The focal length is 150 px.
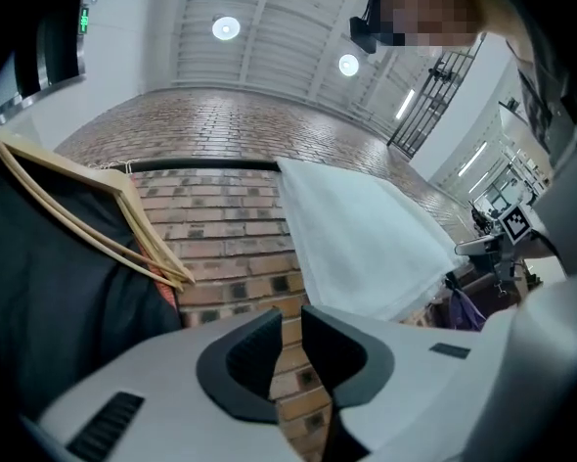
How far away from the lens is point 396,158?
2.372m

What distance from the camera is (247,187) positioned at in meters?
0.564

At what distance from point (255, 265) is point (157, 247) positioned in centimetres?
23.8

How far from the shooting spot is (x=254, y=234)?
44.7 centimetres

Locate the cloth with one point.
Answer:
(369, 240)

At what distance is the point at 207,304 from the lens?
297 millimetres

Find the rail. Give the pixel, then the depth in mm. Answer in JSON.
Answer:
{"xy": [203, 165], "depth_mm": 286}

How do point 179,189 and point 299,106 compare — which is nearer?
point 179,189

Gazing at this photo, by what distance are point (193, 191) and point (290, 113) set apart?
80.06 inches

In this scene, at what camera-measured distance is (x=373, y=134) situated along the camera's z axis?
133.18 inches

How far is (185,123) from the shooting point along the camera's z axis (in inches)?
31.60

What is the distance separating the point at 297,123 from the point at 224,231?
62.09 inches

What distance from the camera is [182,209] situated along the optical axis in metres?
0.418

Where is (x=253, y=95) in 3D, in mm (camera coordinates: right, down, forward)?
(-677, -2633, 2230)

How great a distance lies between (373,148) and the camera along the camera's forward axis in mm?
1972

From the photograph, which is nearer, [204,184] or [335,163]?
[204,184]

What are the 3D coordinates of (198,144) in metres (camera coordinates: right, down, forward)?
(-0.494, -0.474, 0.667)

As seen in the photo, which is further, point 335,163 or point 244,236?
point 335,163

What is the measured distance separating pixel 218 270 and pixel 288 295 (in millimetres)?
190
